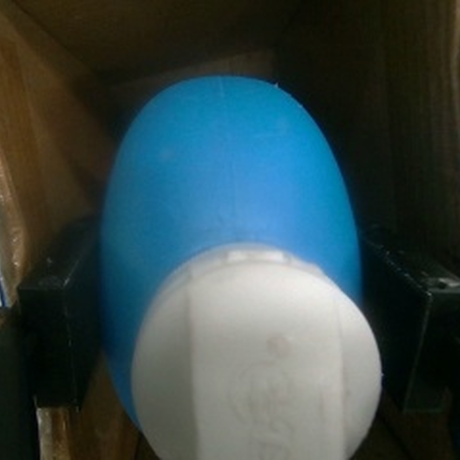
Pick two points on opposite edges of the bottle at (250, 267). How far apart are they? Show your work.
Real size ≈ 5.3 cm
Endpoints: (102, 267), (359, 267)
Apparent size = 359 - 102 = 257 px
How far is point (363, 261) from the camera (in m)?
0.090
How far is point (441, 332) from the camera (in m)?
0.072
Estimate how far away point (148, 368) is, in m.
0.064
